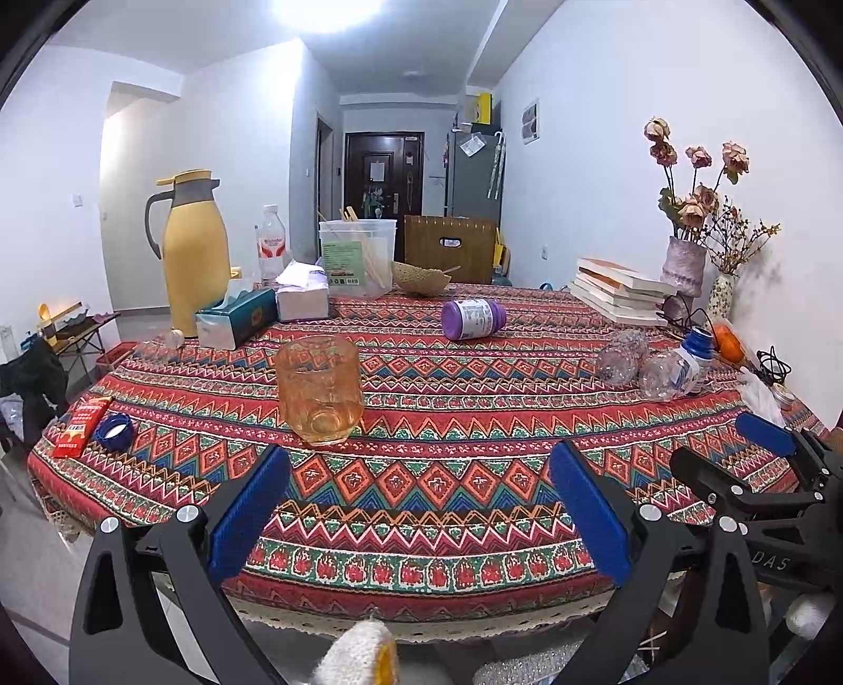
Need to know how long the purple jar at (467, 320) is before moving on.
106 mm
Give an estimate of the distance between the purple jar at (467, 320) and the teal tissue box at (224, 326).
382 mm
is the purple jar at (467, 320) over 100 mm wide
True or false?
false
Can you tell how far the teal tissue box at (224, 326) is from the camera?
444 mm
